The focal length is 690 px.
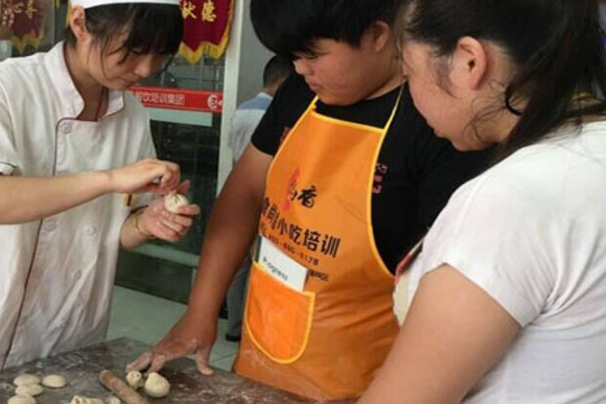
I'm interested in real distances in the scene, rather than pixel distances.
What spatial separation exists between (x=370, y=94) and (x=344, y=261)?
1.08 ft

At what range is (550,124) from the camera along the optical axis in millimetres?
759

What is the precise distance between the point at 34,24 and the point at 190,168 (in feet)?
4.01

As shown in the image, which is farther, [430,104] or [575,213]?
[430,104]

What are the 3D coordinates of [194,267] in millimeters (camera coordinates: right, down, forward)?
(-662, 403, 4194)

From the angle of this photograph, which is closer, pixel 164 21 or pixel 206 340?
pixel 164 21

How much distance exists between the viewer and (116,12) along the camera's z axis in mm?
1199

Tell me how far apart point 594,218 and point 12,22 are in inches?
159

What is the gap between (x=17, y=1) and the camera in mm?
3981

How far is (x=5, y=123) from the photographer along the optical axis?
1.22 meters

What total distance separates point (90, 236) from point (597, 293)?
1013mm

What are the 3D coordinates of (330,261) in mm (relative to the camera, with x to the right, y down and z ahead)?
(53, 116, 1357)

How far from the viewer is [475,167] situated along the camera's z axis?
4.05 ft

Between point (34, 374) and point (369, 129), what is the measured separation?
0.80 metres

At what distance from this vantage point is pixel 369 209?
133 cm

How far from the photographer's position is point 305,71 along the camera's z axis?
50.0 inches

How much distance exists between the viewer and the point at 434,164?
1292mm

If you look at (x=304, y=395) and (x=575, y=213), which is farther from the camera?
(x=304, y=395)

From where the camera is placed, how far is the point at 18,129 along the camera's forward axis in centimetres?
125

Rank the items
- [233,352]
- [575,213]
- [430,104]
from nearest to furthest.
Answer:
[575,213]
[430,104]
[233,352]

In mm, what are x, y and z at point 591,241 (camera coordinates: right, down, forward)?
(278, 39, 688)

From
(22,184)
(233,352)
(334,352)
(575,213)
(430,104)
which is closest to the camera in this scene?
(575,213)

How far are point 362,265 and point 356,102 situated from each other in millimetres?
321
